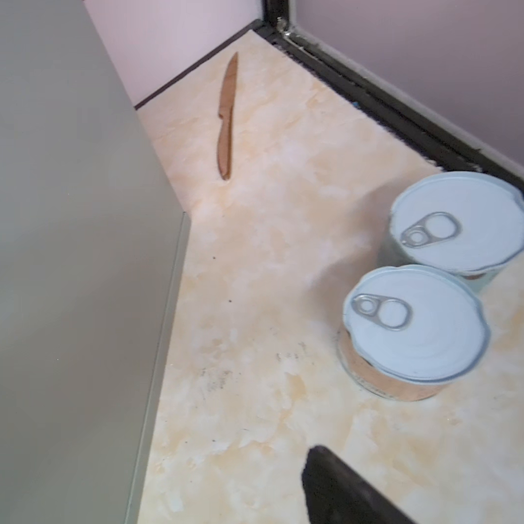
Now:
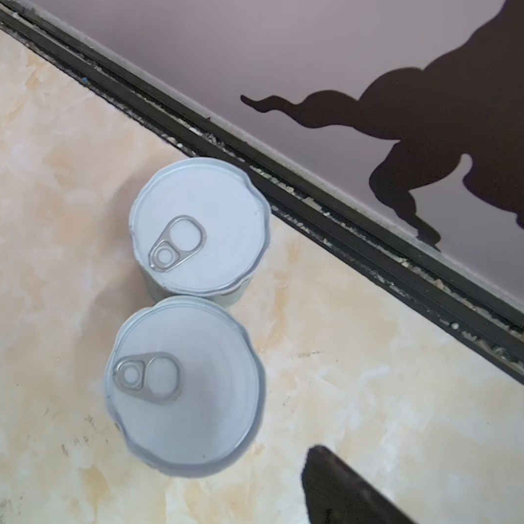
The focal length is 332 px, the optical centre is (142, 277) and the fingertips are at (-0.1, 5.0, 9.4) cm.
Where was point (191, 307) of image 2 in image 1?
[432, 276]
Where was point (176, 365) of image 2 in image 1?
[408, 309]
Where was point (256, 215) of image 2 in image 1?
[519, 224]
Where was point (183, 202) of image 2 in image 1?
[446, 202]
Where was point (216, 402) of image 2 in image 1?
[437, 342]
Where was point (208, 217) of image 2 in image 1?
[467, 218]
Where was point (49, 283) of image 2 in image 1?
[292, 247]
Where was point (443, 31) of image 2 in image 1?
out of view
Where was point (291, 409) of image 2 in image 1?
[503, 405]
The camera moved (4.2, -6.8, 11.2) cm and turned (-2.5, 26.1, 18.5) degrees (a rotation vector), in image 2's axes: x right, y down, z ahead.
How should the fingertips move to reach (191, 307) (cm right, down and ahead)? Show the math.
Match in image 1: (432, 276)
Lens distortion: small
Corrected for the turn = (432, 276) rotated by (2.5, -26.1, -18.5) degrees = (221, 212)
Shift in y = 212 - 307 = -95 px
Pixels from centre = 212 - 277 = -65 px
Depth = (focal length × move down - pixels from centre × move ahead) / shift = (332 × (-6.8) - (-65) × 11.2) / (-95) = (-2257.6 - (-728)) / (-95) = -1529.6 / (-95) = 16.1 cm
Right of the camera = (x - centre x) × depth / focal length = (191 - 142) × 16.1 / 332 = 2.4 cm
Down from the camera = (y - centre y) × depth / focal length = (307 - 277) × 16.1 / 332 = 1.5 cm
From the fingertips = (right, down, depth) - fingertips = (2.4, 1.5, 16.1) - (-0.1, 5.0, 9.4) = (2.5, -3.5, 6.7) cm
Between the fingers? no
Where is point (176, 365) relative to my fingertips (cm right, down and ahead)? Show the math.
Match in image 1: (408, 309)
Lens distortion: small
Corrected for the turn = (408, 309) rotated by (2.5, -26.1, -18.5) degrees = (214, 242)
Shift in y = 242 - 365 = -123 px
Pixels from centre = 242 - 277 = -35 px
Depth = (focal length × move down - pixels from centre × move ahead) / shift = (332 × (-6.8) - (-35) × 11.2) / (-123) = (-2257.6 - (-392)) / (-123) = -1865.6 / (-123) = 15.2 cm
Right of the camera ≈ 1.6 cm
Down from the camera ≈ 3.8 cm
From the fingertips = (right, down, depth) - fingertips = (1.6, 3.8, 15.2) - (-0.1, 5.0, 9.4) = (1.7, -1.2, 5.8) cm
Between the fingers? no
